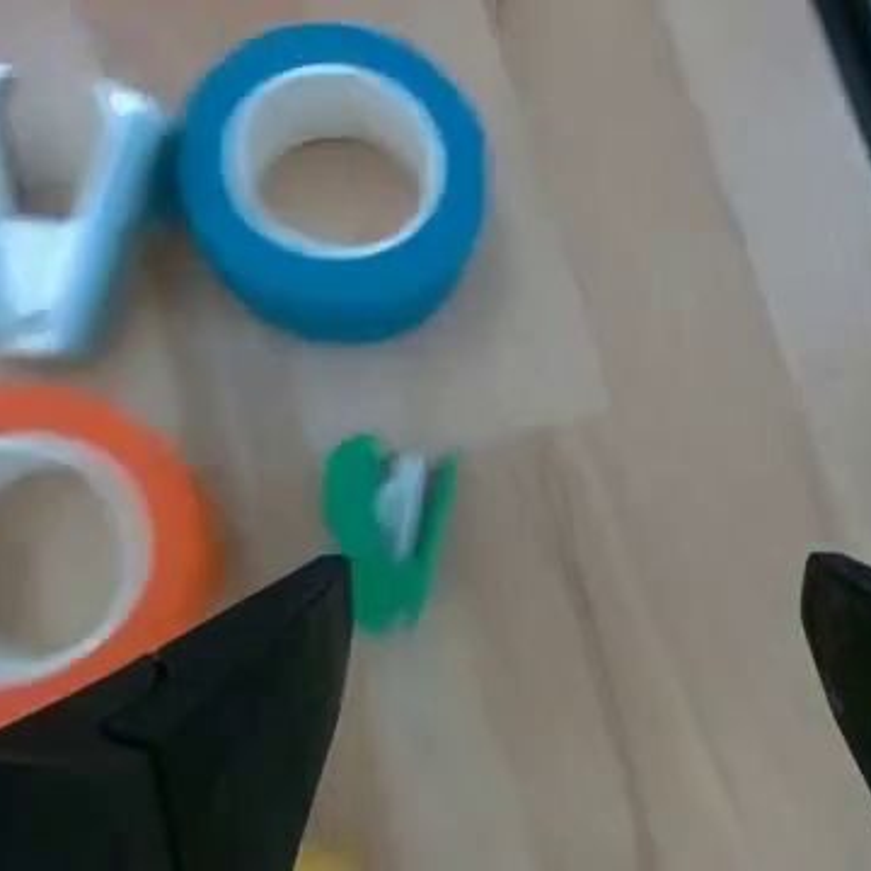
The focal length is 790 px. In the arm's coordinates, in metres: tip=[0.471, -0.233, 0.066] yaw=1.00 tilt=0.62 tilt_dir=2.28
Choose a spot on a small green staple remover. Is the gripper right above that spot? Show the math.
Small green staple remover: at (388, 533)
Where the gripper would land: (496, 598)
Error right in the image ≈ -0.024 m
Error up in the image ≈ 0.011 m
Image right, in the arm's axes = (cos(yaw), sin(yaw)) = (cos(1.00), sin(1.00)) = (0.540, 0.841)
Image up, in the arm's axes = (-sin(yaw), cos(yaw)) = (-0.841, 0.540)
Move = error right × image right + error up × image up = -0.024 × (0.540, 0.841) + 0.011 × (-0.841, 0.540) = (-0.022, -0.014) m
Target = tip + move = (0.471, -0.233) + (-0.022, -0.014) = (0.449, -0.247) m
Length of the move = √((-0.022)² + (-0.014)²) = 0.026 m
Lined up (within 0.02 m)? 0.026 ≥ 0.02, so no
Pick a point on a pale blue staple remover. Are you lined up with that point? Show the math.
Pale blue staple remover: at (30, 260)
Where the gripper would land: (496, 598)
Error right in the image ≈ -0.093 m
Error up in the image ≈ 0.062 m
Image right, in the arm's axes = (cos(yaw), sin(yaw)) = (cos(1.00), sin(1.00)) = (0.540, 0.841)
Image up, in the arm's axes = (-sin(yaw), cos(yaw)) = (-0.841, 0.540)
Move = error right × image right + error up × image up = -0.093 × (0.540, 0.841) + 0.062 × (-0.841, 0.540) = (-0.102, -0.045) m
Target = tip + move = (0.471, -0.233) + (-0.102, -0.045) = (0.369, -0.278) m
Length of the move = √((-0.102)² + (-0.045)²) = 0.111 m
Lined up (within 0.02 m)? 0.111 ≥ 0.02, so no
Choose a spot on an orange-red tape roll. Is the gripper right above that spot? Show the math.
Orange-red tape roll: at (13, 557)
Where the gripper would land: (496, 598)
Error right in the image ≈ -0.095 m
Error up in the image ≈ 0.007 m
Image right, in the arm's axes = (cos(yaw), sin(yaw)) = (cos(1.00), sin(1.00)) = (0.540, 0.841)
Image up, in the arm's axes = (-sin(yaw), cos(yaw)) = (-0.841, 0.540)
Move = error right × image right + error up × image up = -0.095 × (0.540, 0.841) + 0.007 × (-0.841, 0.540) = (-0.057, -0.076) m
Target = tip + move = (0.471, -0.233) + (-0.057, -0.076) = (0.414, -0.309) m
Length of the move = √((-0.057)² + (-0.076)²) = 0.095 m
Lined up (within 0.02 m)? 0.095 ≥ 0.02, so no
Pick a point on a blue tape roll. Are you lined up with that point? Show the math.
Blue tape roll: at (332, 175)
Where the gripper would land: (496, 598)
Error right in the image ≈ -0.038 m
Error up in the image ≈ 0.092 m
Image right, in the arm's axes = (cos(yaw), sin(yaw)) = (cos(1.00), sin(1.00)) = (0.540, 0.841)
Image up, in the arm's axes = (-sin(yaw), cos(yaw)) = (-0.841, 0.540)
Move = error right × image right + error up × image up = -0.038 × (0.540, 0.841) + 0.092 × (-0.841, 0.540) = (-0.098, 0.018) m
Target = tip + move = (0.471, -0.233) + (-0.098, 0.018) = (0.373, -0.215) m
Length of the move = √((-0.098)² + 0.018²) = 0.100 m
Lined up (within 0.02 m)? 0.100 ≥ 0.02, so no
